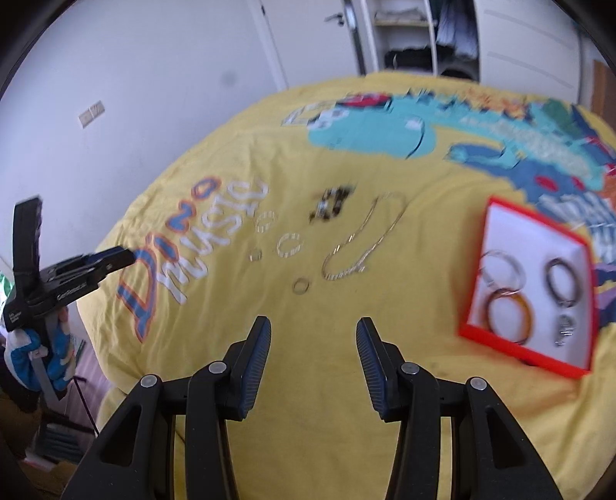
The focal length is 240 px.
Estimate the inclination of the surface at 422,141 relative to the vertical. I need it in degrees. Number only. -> 90
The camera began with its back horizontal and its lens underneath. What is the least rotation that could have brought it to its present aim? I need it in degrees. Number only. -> 41
